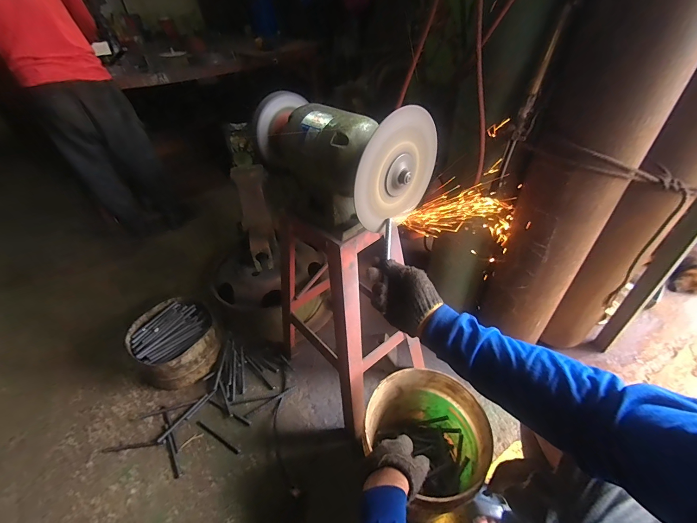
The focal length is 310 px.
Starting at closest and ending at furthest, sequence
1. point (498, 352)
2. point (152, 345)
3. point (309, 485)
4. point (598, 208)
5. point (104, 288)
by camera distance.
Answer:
point (498, 352)
point (598, 208)
point (309, 485)
point (152, 345)
point (104, 288)

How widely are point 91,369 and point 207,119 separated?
1.821 meters

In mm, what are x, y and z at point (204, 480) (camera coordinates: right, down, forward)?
(-430, 652, 924)

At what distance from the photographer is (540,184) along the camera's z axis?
808 mm

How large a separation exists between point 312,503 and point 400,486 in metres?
0.577

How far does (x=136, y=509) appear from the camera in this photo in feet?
2.837

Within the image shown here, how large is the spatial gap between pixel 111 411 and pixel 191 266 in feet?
2.582

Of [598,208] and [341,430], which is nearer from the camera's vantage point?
[598,208]

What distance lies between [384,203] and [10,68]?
6.034ft

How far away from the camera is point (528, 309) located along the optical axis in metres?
0.996

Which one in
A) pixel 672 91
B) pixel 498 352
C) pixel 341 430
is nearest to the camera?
pixel 498 352

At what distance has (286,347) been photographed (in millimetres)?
1188

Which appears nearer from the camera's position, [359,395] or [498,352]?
[498,352]

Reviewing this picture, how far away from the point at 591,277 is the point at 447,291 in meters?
0.455

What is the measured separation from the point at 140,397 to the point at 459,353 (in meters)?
1.200

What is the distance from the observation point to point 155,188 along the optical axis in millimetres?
1886

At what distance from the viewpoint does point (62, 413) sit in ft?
3.562

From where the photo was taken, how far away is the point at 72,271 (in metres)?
1.718

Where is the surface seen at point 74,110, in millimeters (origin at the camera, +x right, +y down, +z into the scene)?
(-1311, -725, 1488)

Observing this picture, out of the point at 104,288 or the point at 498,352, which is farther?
the point at 104,288

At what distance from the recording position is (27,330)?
4.663ft

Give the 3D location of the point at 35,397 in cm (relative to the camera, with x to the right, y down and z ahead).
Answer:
(-117.1, 50.7, 116.2)

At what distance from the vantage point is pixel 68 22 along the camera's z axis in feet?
4.484
